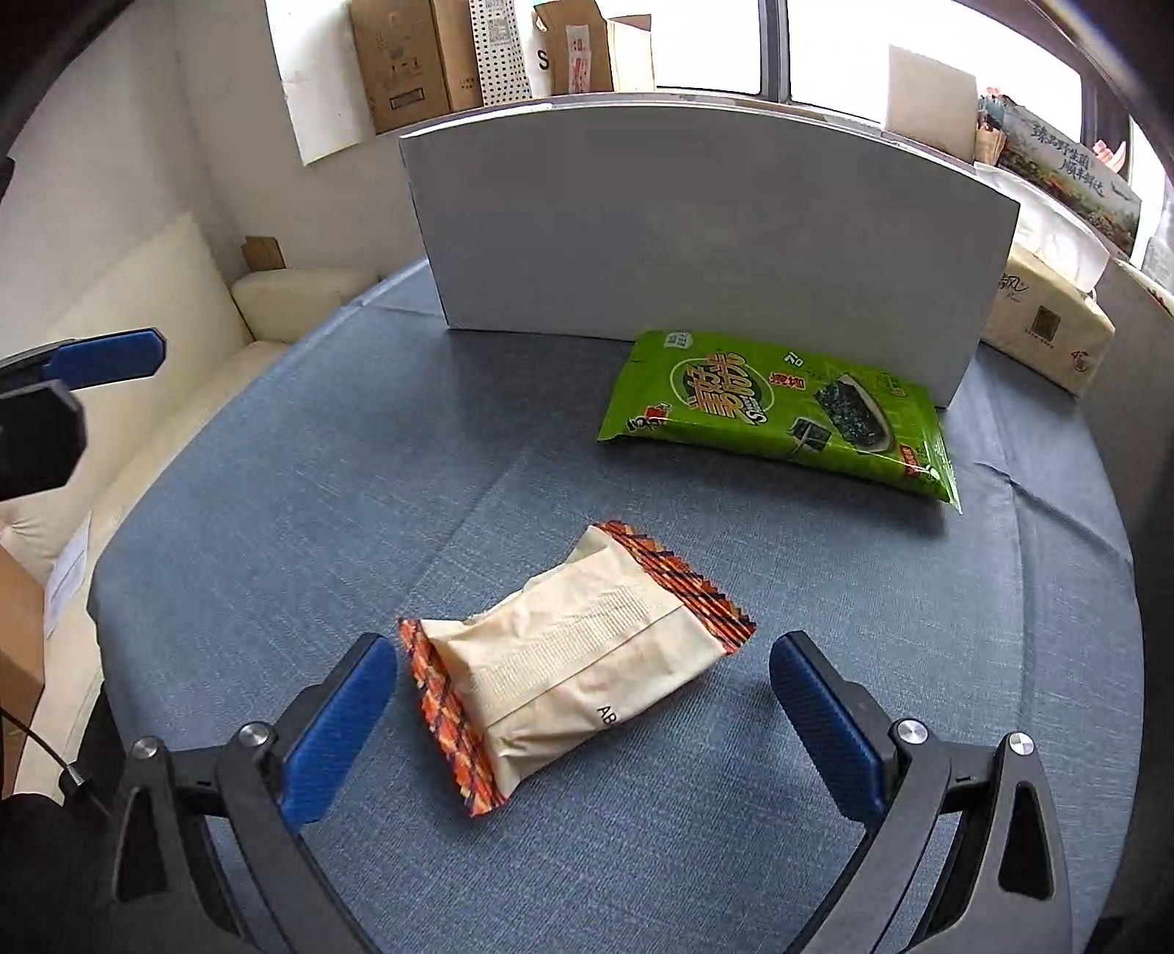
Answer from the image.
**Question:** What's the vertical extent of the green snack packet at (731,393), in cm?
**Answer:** 1.8 centimeters

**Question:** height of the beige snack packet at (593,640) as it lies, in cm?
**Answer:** 2.1 centimeters

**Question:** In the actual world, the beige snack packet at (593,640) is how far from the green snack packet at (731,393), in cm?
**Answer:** 11.1 centimeters

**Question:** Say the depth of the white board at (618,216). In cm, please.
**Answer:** 16.4 centimeters

